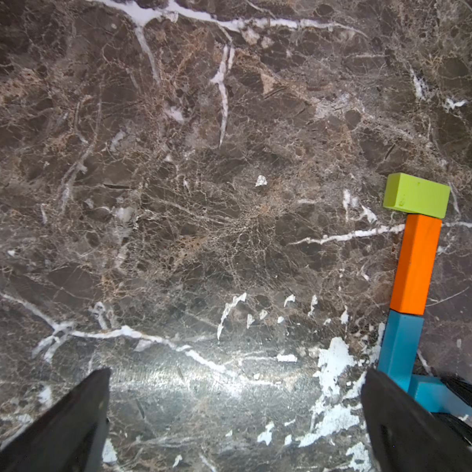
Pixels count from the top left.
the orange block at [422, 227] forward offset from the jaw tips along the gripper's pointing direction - 16.6 centimeters
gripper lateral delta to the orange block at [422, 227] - 17.6 centimeters right
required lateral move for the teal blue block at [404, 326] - right
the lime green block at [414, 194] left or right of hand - right
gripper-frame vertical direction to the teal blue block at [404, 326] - down
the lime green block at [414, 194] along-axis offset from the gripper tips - 17.4 centimeters
